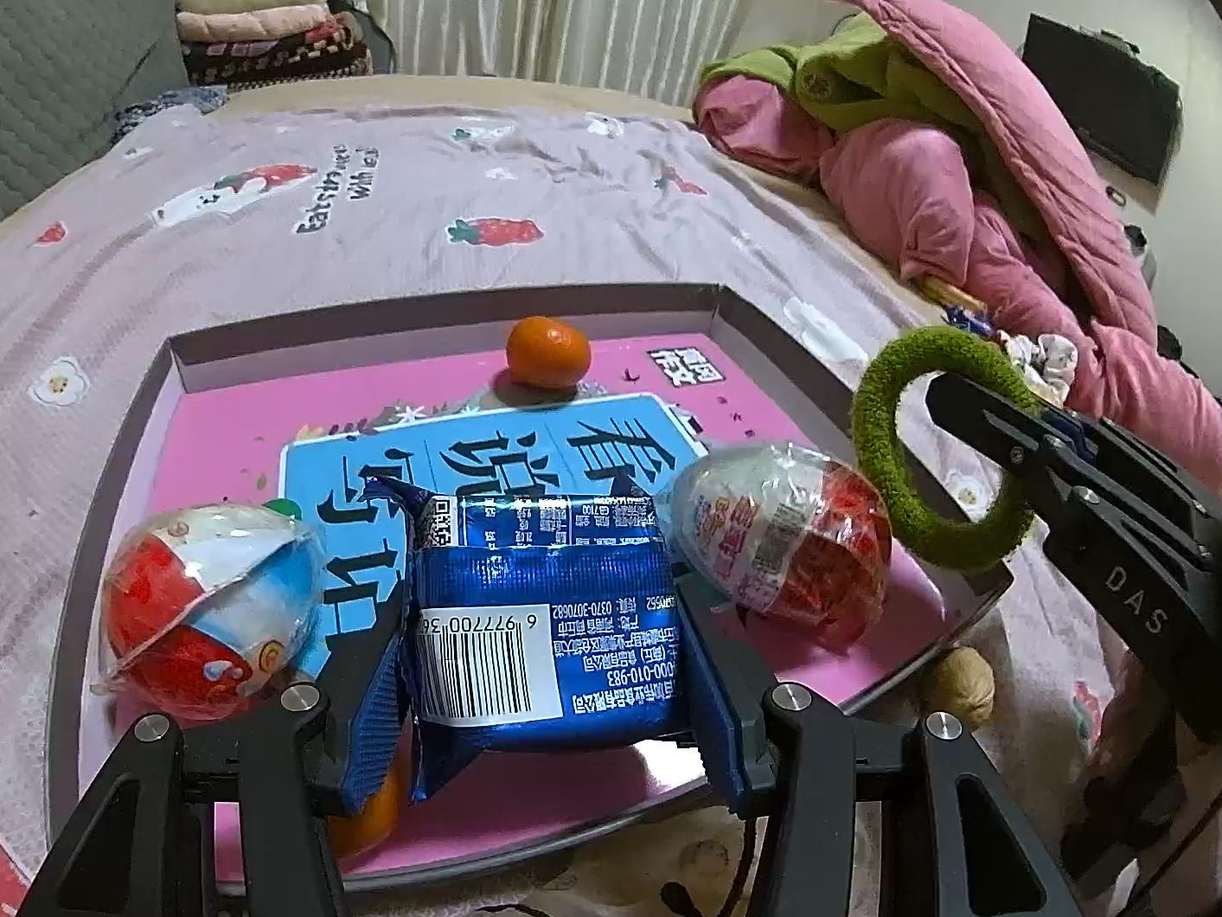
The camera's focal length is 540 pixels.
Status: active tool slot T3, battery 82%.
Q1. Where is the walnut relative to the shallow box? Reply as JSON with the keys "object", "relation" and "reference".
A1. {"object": "walnut", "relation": "next to", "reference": "shallow box"}

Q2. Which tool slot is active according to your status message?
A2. Tool slot T3

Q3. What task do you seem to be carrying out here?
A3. I seem to be picking up or placing a blue packaged snack at a shallow box on a bed.

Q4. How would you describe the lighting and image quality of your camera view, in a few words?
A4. Indoor lighting, fairly clear, wide-angle distortion

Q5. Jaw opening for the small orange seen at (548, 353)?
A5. 3.7 centimetres

